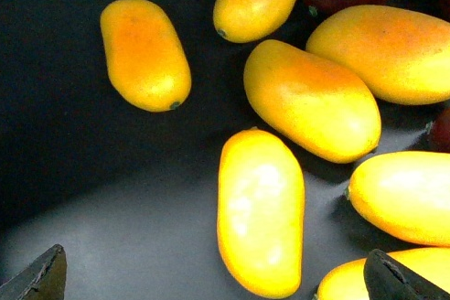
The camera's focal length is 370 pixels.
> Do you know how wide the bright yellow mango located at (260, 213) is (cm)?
5.8 centimeters
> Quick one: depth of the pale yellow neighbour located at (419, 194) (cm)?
22.1 centimeters
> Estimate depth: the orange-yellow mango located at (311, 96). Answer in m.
0.256 meters
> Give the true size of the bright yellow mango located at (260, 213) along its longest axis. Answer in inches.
4.5 inches
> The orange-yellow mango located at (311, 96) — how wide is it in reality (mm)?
65 millimeters
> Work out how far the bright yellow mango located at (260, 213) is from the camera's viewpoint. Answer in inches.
9.3 inches
